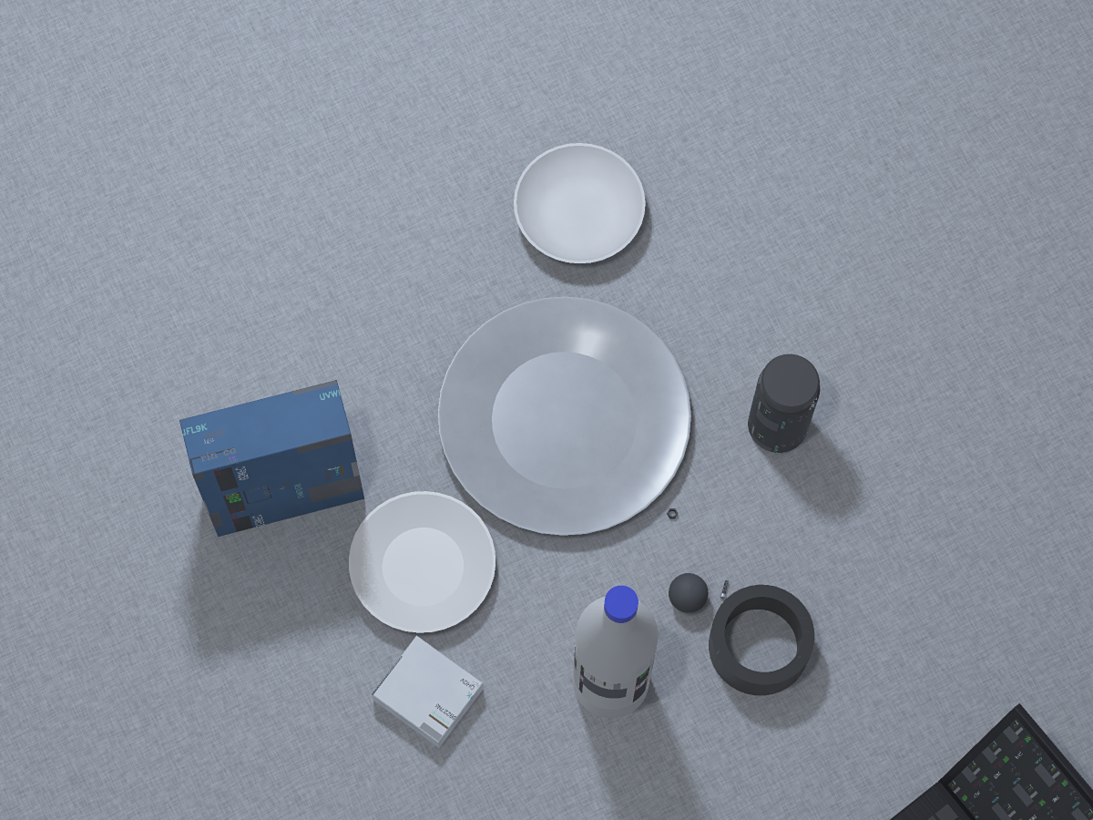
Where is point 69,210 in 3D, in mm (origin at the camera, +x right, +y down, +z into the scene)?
(-507, -212, 2626)

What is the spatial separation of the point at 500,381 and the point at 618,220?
0.220 meters

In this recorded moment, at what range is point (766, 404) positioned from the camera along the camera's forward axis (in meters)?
2.433

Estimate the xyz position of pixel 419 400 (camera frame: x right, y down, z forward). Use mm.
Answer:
(-131, -10, 2557)

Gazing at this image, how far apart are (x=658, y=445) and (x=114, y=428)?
0.560m

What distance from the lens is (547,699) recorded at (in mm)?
2452

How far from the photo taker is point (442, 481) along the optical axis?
99.50 inches

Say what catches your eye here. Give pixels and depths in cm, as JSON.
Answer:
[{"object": "plate", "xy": [422, 561], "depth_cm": 249.5}]

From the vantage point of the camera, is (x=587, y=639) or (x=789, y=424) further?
(x=789, y=424)

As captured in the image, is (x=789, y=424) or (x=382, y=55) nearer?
(x=789, y=424)

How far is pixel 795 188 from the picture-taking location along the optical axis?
2.640m

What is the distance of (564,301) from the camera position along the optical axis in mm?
2572

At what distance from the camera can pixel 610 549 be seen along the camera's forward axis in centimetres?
250.4

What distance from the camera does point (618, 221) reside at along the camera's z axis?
2617 mm

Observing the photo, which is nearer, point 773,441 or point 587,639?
point 587,639

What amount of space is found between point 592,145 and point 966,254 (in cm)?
41.3

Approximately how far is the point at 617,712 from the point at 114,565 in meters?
0.529

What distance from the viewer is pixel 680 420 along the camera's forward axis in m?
2.531
